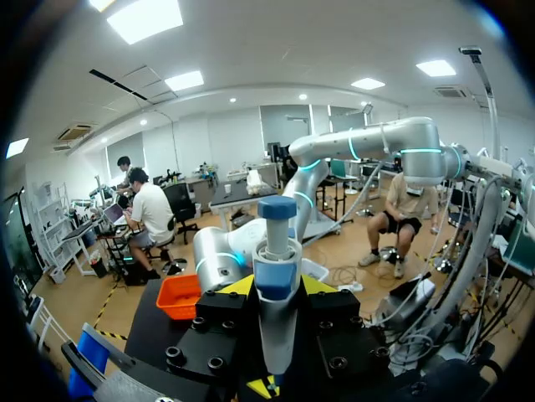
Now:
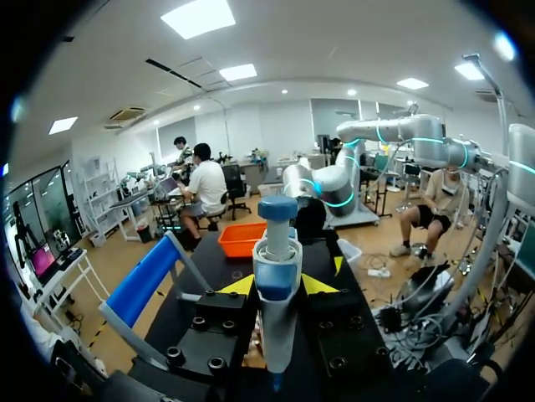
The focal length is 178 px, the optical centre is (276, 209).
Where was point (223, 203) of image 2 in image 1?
[171, 229]
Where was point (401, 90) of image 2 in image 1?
[355, 91]
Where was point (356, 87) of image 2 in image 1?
[308, 91]
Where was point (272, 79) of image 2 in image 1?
[220, 88]
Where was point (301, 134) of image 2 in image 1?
[250, 144]
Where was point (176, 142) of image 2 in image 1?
[120, 163]
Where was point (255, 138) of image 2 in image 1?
[204, 152]
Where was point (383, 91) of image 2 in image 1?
[335, 93]
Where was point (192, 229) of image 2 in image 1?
[143, 261]
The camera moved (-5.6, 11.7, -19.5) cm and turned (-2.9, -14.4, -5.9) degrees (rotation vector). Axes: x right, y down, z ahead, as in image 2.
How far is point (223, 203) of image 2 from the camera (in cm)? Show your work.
In image 1: (171, 229)
Lens distortion: too large to triangulate
Depth ≈ 218.6 cm
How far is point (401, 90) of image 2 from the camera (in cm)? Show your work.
In image 1: (355, 91)
Lens distortion: too large to triangulate
Depth ≈ 292.7 cm
